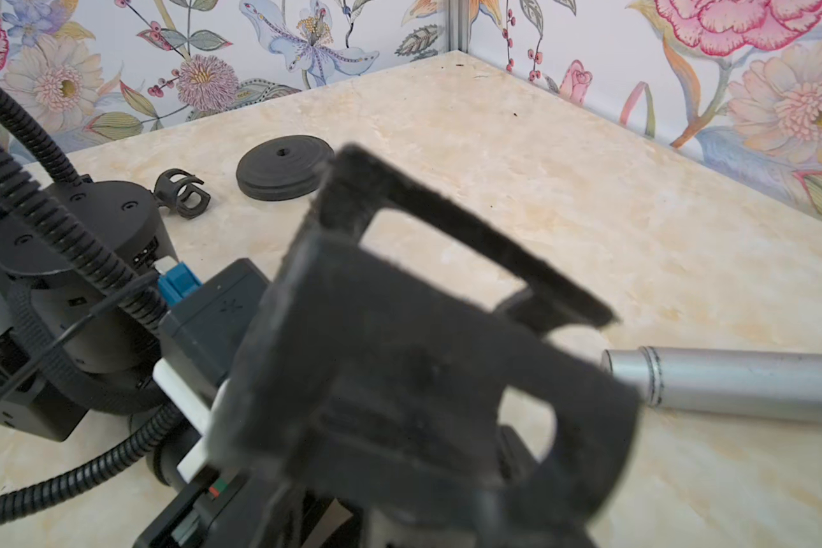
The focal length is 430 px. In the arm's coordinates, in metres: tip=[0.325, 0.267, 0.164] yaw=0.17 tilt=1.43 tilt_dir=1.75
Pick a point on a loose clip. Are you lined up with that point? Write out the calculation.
Loose clip: pixel (183, 190)
Where the gripper would land if lowered straight down: (399, 456)
Error right in the picture ≈ -0.243 m
Error up in the picture ≈ 0.345 m
Picture right, in the arm's axes = (cos(yaw), sin(yaw)) = (cos(0.17), sin(0.17)) = (0.986, 0.169)
Picture up, in the arm's axes = (-sin(yaw), cos(yaw)) = (-0.169, 0.986)
Move = error right × picture right + error up × picture up = -0.243 × (0.986, 0.169) + 0.345 × (-0.169, 0.986) = (-0.298, 0.299) m
Target = tip + move = (0.325, 0.267) + (-0.298, 0.299) = (0.027, 0.566) m
Distance to move = √((-0.298)² + 0.299²) = 0.422 m
Lined up (within 0.02 m)? 0.422 ≥ 0.02, so no
